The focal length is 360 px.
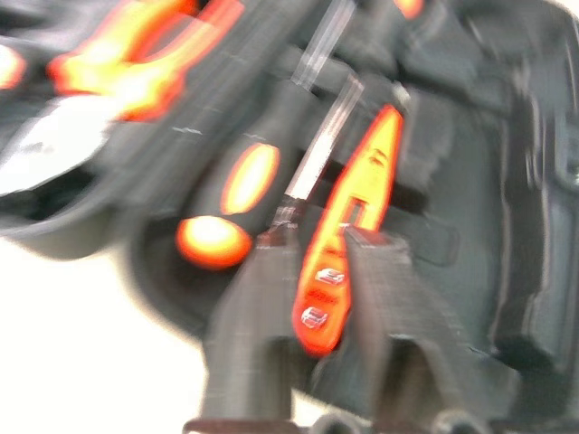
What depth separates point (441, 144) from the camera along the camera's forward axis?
145 millimetres

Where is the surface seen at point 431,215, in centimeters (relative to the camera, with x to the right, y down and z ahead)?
(5.9, -0.1, 14.8)

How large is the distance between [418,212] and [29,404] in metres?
0.150

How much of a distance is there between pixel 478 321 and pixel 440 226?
39 mm

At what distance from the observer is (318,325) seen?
0.103 meters

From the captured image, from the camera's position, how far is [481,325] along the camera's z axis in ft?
0.413

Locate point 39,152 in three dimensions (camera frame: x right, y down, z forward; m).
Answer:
(-0.089, -0.024, 0.127)

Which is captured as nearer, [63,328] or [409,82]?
[63,328]

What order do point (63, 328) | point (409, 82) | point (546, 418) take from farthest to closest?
point (409, 82) → point (63, 328) → point (546, 418)

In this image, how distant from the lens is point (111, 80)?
14.6cm

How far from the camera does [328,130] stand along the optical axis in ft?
0.491

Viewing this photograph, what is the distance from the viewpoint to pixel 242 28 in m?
0.169

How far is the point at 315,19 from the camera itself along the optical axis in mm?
187

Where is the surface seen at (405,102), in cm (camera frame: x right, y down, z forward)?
(5.2, -5.2, 16.0)

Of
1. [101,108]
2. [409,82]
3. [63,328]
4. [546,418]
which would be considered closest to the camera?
[546,418]

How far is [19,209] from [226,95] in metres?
0.083

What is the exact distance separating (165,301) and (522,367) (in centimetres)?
11.2

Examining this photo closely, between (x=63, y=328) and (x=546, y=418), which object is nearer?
(x=546, y=418)

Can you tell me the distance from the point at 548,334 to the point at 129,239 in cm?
13.0

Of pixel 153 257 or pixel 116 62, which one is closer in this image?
pixel 153 257

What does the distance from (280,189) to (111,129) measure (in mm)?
68

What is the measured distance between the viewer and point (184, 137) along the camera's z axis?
13.1 cm

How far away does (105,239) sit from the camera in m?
0.121
